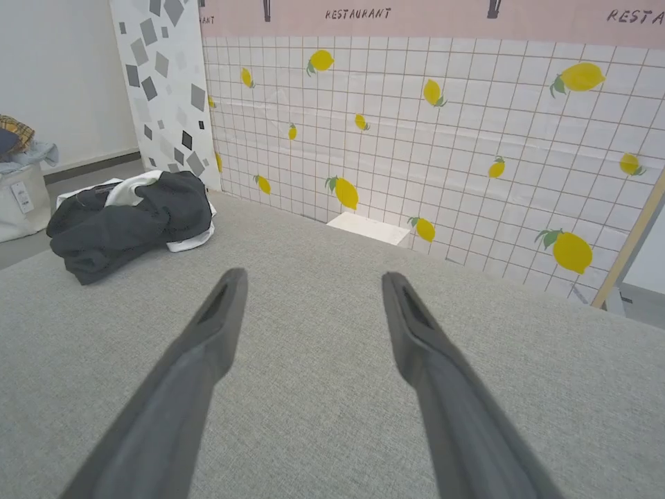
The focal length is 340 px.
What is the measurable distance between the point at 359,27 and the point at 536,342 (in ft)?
2.641

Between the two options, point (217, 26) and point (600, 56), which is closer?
point (600, 56)

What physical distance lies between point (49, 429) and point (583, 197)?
923mm

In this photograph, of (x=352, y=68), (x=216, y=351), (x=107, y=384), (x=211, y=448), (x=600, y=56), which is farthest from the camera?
(x=352, y=68)

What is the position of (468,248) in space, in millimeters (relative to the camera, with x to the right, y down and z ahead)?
(352, -2, 920)

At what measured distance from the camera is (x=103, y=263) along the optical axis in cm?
35.3

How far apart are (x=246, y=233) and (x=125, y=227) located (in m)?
0.157

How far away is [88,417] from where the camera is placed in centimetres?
23.4

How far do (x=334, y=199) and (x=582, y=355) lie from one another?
0.830 m

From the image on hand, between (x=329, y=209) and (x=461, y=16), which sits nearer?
(x=461, y=16)

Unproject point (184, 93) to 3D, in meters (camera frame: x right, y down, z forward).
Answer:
(-0.539, -0.570, 1.198)

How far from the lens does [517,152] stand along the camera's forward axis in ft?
2.535

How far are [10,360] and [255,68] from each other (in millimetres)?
984

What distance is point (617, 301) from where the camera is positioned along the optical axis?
0.881m

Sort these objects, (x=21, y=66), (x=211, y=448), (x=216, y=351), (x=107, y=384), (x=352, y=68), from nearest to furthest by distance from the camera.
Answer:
1. (x=216, y=351)
2. (x=211, y=448)
3. (x=107, y=384)
4. (x=352, y=68)
5. (x=21, y=66)

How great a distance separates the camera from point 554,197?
77.1 centimetres

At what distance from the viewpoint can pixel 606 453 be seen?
0.755 ft

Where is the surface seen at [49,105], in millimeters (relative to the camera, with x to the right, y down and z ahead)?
(-1307, -668, 1436)

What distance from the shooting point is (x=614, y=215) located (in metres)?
0.729

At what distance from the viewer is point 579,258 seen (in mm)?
795

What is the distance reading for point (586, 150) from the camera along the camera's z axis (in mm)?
708

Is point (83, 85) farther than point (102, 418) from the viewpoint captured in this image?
Yes

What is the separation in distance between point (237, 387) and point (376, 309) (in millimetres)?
151
